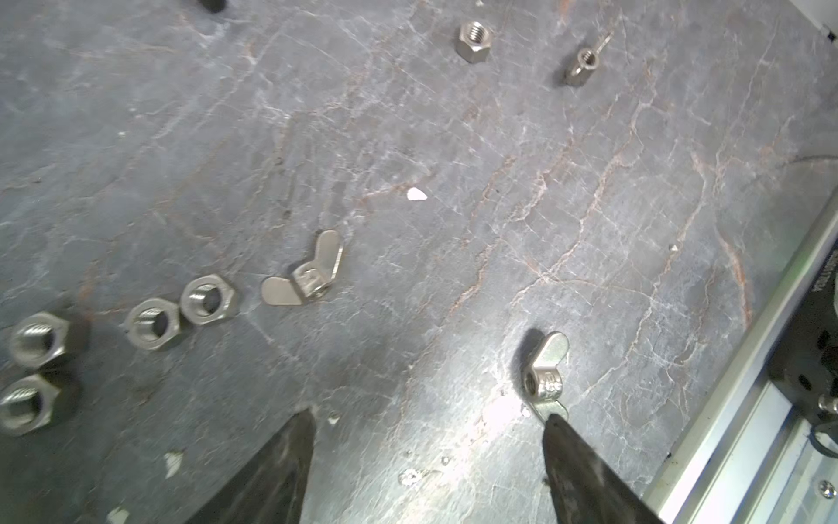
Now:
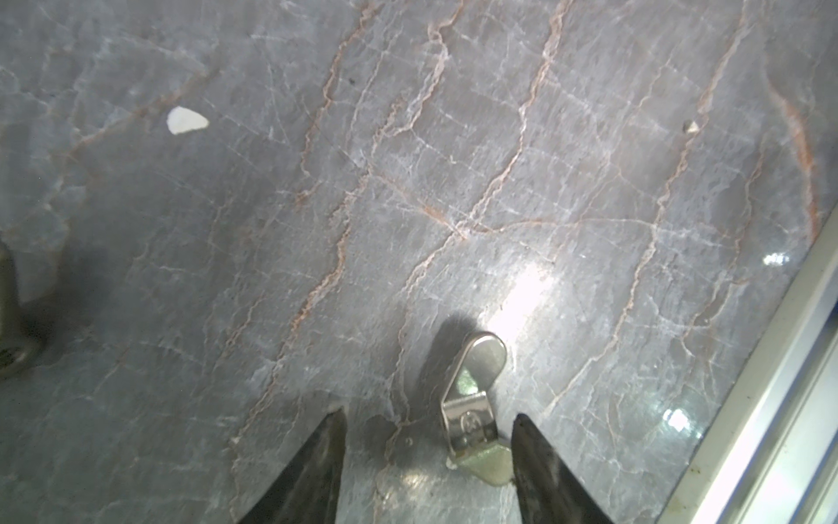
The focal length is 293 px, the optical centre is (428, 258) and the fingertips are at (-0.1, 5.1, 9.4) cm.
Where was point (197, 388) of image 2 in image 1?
[396, 332]
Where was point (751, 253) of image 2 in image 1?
[708, 326]
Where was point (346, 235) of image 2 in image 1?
[484, 267]
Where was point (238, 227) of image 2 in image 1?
[432, 251]
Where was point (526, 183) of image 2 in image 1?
[581, 259]
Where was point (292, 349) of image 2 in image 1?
[448, 322]
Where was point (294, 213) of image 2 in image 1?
[460, 250]
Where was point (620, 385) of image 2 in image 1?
[628, 389]
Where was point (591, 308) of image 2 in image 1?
[613, 338]
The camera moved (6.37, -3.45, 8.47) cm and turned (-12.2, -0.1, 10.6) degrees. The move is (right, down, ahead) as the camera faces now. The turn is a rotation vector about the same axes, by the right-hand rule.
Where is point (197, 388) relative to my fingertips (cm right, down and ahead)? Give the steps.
Same point in image 1: (396, 332)
Lens distortion: small
Corrected for the turn = (396, 332) rotated by (12.2, 0.1, -10.6) degrees = (406, 273)
Shift in x = 406 − 197 = 209 px
Pixels from centre = 406 − 428 = -22 px
Depth = (focal length × move right − pixels from centre × move ahead) ÷ shift = (293 × 6.37 − (-22) × 8.47) ÷ 209 = (1866.41 − (-186.34)) ÷ 209 = 2052.75 ÷ 209 = 9.8 cm
Right of the camera ≈ -7.8 cm
Down from the camera ≈ 4.1 cm
From the fingertips = (right, down, depth) − fingertips = (-7.8, 4.1, 9.8) − (-0.1, 5.1, 9.4) = (-7.7, -1.0, 0.4) cm
Between the fingers? no
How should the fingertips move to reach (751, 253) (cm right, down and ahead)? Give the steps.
Same point in image 1: (708, 326)
Lens distortion: small
Corrected for the turn = (708, 326) rotated by (12.2, 0.1, -10.6) degrees = (709, 211)
Shift in x = 709 − 751 = -42 px
Pixels from centre = 709 − 428 = 281 px
Depth = (focal length × move right − pixels from centre × move ahead) ÷ shift = (293 × 6.37 − 281 × 8.47) ÷ (-42) = (1866.41 − 2380.07) ÷ (-42) = -513.66 ÷ (-42) = 12.2 cm
Right of the camera = (x − centre x) × depth ÷ focal length = (751 − 428) × 12.2 ÷ 293 = 13.4 cm
Down from the camera = (y − centre y) × depth ÷ focal length = (253 − 258) × 12.2 ÷ 293 = -0.2 cm
From the fingertips = (right, down, depth) − fingertips = (13.4, -0.2, 12.2) − (-0.1, 5.1, 9.4) = (13.5, -5.3, 2.8) cm
Between the fingers? no
